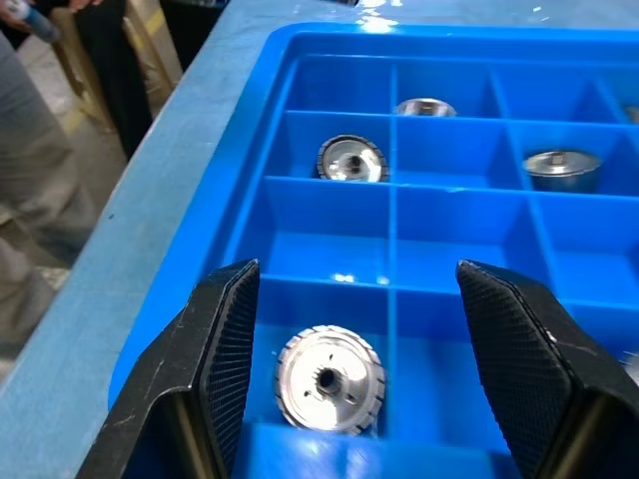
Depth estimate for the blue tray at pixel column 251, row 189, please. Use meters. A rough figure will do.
0.14
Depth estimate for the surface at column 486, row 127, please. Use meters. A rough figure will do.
0.18
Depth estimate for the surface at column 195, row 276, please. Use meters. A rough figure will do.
0.11
